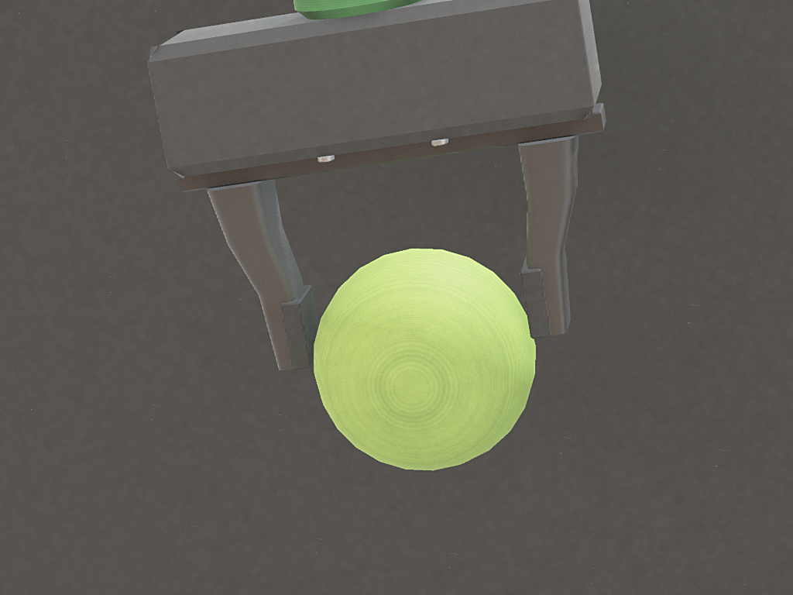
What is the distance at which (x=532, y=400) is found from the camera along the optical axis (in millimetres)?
898

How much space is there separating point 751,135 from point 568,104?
5.27 inches

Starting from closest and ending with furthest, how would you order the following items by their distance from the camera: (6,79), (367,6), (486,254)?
(367,6) < (486,254) < (6,79)

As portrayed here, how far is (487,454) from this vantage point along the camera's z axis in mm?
923

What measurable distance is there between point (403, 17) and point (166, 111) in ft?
0.246

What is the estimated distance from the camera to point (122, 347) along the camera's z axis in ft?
3.214

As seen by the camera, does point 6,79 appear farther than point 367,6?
Yes

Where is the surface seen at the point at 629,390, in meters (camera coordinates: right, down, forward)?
(0.086, 0.034, 0.875)

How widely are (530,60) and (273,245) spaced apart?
98mm

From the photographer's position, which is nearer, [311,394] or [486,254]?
[486,254]

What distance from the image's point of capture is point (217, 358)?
0.959 metres

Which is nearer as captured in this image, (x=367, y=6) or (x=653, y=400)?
(x=367, y=6)

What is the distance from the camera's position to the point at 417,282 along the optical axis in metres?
0.694

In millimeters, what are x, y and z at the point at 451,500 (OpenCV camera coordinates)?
(22, 81, 945)

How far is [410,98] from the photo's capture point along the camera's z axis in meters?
0.683

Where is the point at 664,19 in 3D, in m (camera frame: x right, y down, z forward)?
(0.088, -0.091, 0.783)

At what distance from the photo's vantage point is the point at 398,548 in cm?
97.3

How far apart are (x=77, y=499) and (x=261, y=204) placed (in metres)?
0.371

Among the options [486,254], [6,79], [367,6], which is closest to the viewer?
[367,6]

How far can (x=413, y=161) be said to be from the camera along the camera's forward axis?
860 mm

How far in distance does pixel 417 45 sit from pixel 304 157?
0.048 metres

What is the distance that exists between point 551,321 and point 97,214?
0.294m

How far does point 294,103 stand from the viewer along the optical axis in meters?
0.688
